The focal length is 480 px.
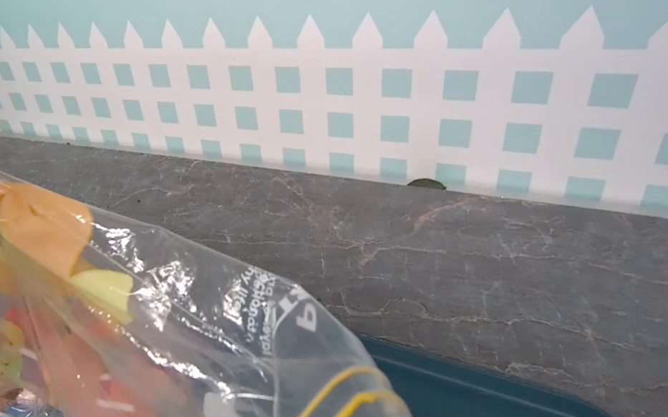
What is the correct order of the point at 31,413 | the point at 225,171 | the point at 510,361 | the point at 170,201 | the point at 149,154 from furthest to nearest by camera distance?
1. the point at 149,154
2. the point at 225,171
3. the point at 170,201
4. the point at 510,361
5. the point at 31,413

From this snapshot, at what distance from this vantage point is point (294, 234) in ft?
1.629

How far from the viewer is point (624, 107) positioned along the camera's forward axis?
510 mm

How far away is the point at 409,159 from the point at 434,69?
104 mm

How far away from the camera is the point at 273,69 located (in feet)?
1.864

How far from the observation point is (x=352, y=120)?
582 millimetres

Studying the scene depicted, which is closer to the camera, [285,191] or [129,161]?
[285,191]

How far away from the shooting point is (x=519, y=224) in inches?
19.87

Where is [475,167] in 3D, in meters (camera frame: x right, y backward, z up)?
(0.147, -0.580, 0.044)

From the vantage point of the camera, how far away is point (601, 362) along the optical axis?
387 millimetres

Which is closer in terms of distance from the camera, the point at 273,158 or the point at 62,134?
the point at 273,158

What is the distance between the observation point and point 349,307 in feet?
1.393

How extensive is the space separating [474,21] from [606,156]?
7.11 inches

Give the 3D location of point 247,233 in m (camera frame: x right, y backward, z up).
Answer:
(-0.093, -0.499, -0.024)

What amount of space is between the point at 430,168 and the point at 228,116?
0.256 metres

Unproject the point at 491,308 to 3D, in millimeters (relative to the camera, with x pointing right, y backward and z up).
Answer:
(119, -424, -74)

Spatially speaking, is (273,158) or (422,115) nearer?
(422,115)

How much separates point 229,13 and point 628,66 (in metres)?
0.386

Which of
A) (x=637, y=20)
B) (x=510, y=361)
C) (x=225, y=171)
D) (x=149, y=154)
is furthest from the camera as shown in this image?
(x=149, y=154)

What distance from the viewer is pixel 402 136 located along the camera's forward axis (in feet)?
1.899

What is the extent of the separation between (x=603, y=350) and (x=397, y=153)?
0.276 meters

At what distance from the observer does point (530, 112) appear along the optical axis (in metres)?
0.533

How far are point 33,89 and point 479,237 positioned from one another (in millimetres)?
657
